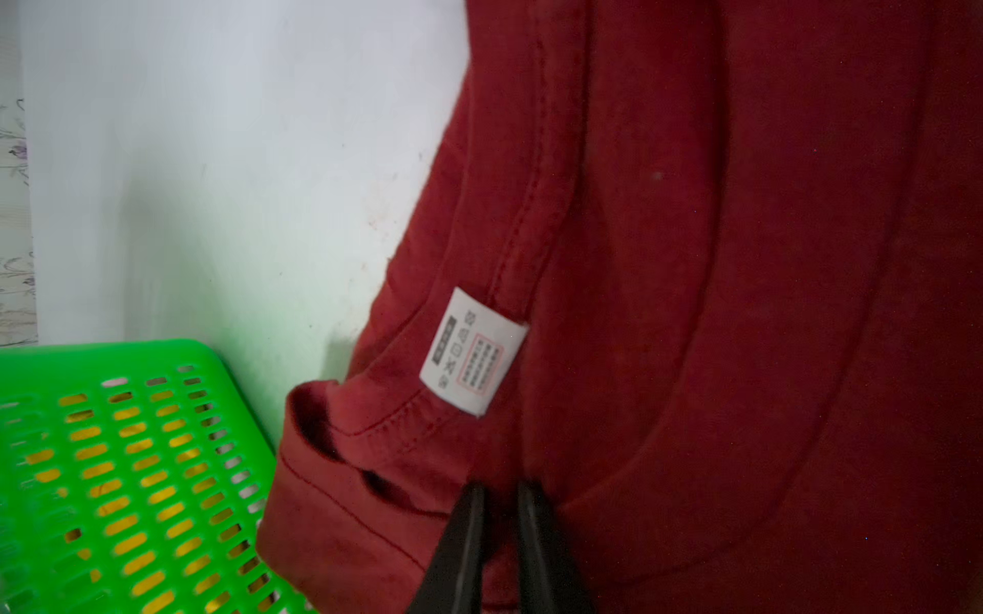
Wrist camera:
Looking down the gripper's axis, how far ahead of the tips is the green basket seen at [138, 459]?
roughly 43 millimeters
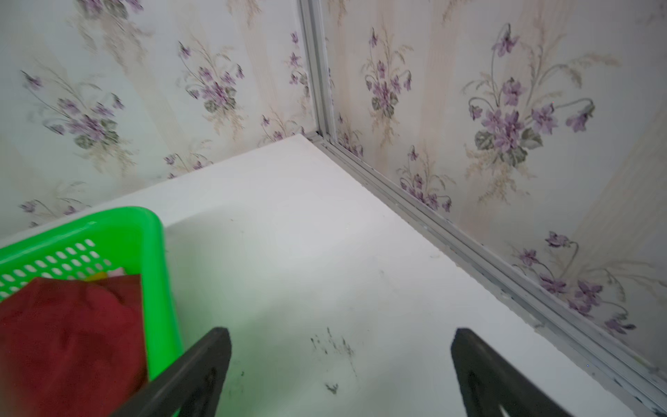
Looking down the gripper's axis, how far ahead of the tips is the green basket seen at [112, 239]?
roughly 160 millimeters
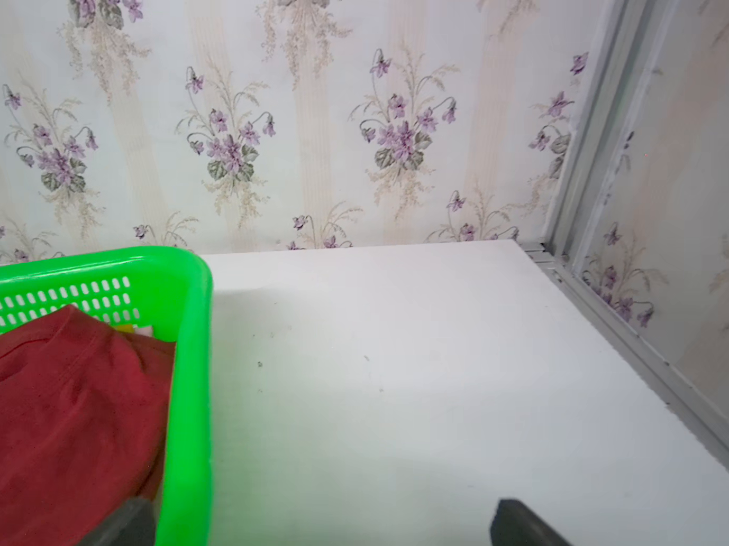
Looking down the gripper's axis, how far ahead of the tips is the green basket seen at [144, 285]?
roughly 225 millimeters
